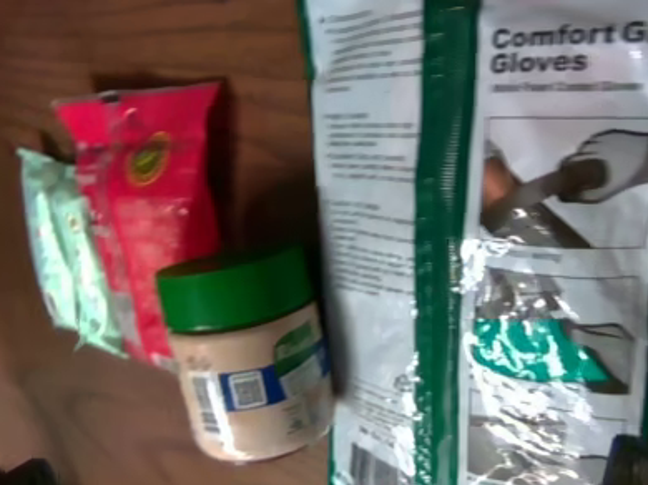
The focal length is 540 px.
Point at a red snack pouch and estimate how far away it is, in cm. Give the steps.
Position in the image: (137, 130)
Edge pixels: (135, 91), (158, 364)
Apparent size = √((158 − 135)² + (364 − 91)²) = 274 px
Real size ≈ 14.3 cm
Distance = focal length × real size ÷ apparent size = 540 × 14.3 ÷ 274 = 28.2 cm
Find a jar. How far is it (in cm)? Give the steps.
Position in the image: (236, 298)
Edge pixels: (178, 372), (320, 338)
Apparent size = √((320 − 178)² + (372 − 338)²) = 146 px
Real size ≈ 6.1 cm
Distance = focal length × real size ÷ apparent size = 540 × 6.1 ÷ 146 = 22.6 cm
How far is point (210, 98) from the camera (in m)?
0.25
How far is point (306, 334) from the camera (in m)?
0.23
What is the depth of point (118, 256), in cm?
28.9
